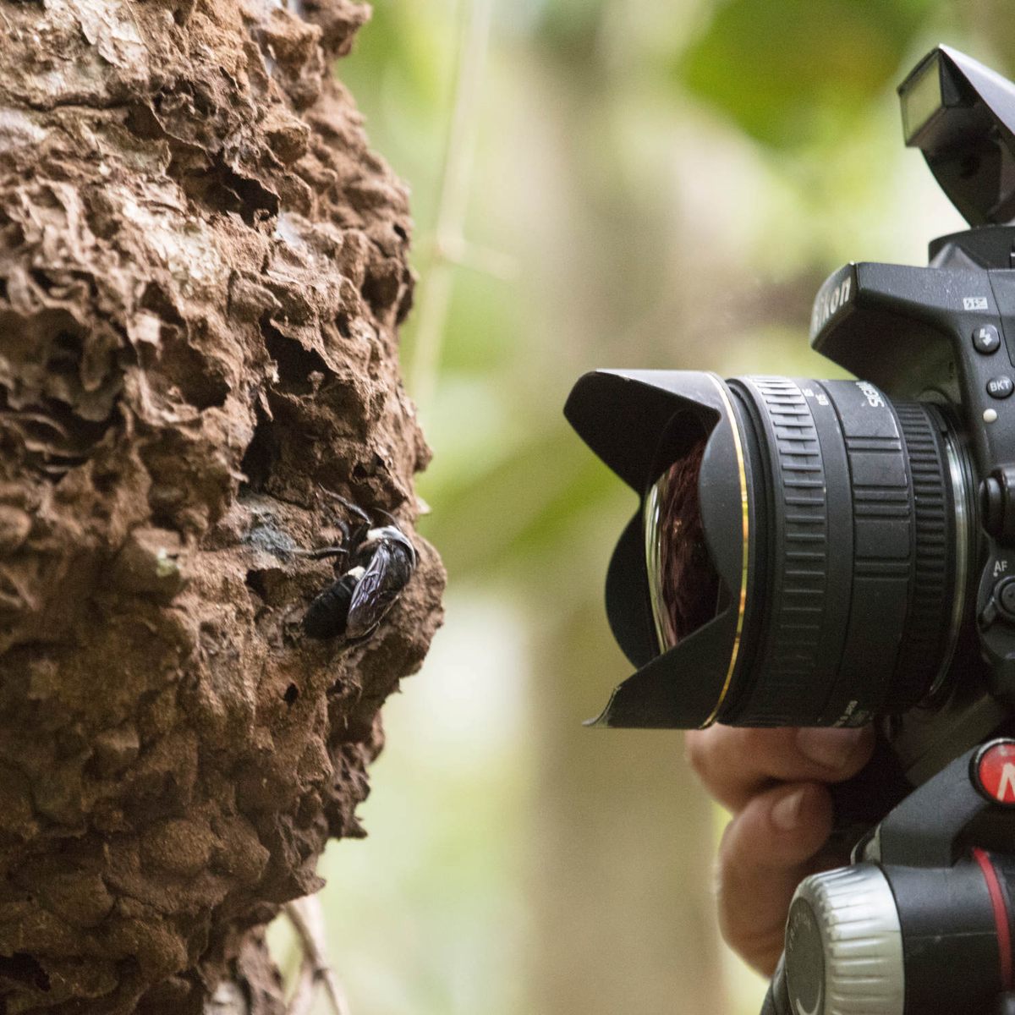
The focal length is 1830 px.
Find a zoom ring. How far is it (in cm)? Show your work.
Position in the image: (792, 557)
Endpoints: (790, 721), (792, 384)
Size in the image = √((792 − 790)² + (721 − 384)²) = 337 px
True size ≈ 7.2 cm
Distance from the camera = focal length × true size ÷ size in the image = 1830 × 7.2 ÷ 337 = 39.1 cm
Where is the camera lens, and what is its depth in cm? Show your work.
Position in the image: (814, 551)
Endpoints: (798, 721), (829, 381)
Size in the image = √((829 − 798)² + (721 − 381)²) = 341 px
True size ≈ 7.4 cm
Distance from the camera = focal length × true size ÷ size in the image = 1830 × 7.4 ÷ 341 = 39.7 cm
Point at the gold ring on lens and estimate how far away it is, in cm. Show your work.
Position in the image: (742, 547)
Endpoints: (715, 721), (724, 386)
Size in the image = √((724 − 715)² + (721 − 386)²) = 335 px
True size ≈ 7.2 cm
Distance from the camera = focal length × true size ÷ size in the image = 1830 × 7.2 ÷ 335 = 39.3 cm
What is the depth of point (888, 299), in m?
0.415
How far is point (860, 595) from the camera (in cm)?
39.2
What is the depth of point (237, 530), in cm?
35.8
